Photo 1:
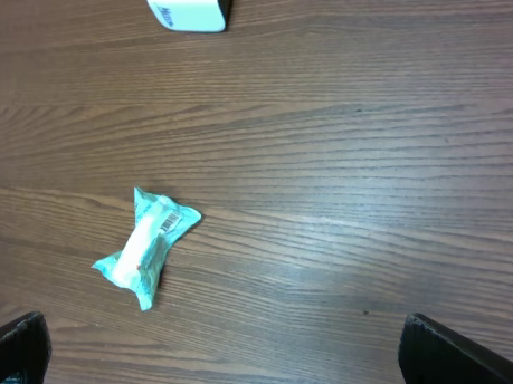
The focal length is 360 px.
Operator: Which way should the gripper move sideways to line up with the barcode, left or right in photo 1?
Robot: left
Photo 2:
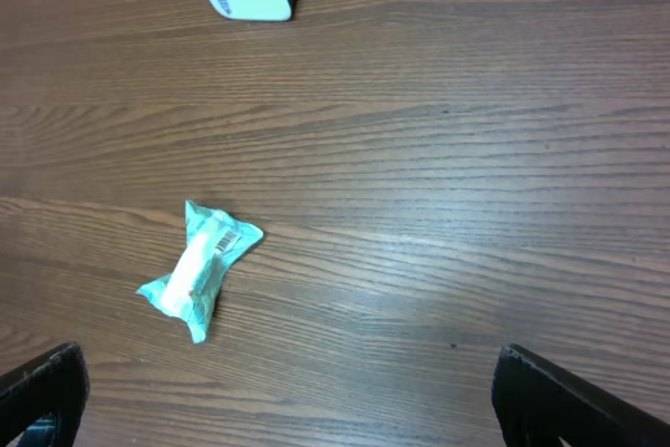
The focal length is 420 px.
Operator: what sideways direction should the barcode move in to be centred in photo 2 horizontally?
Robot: right
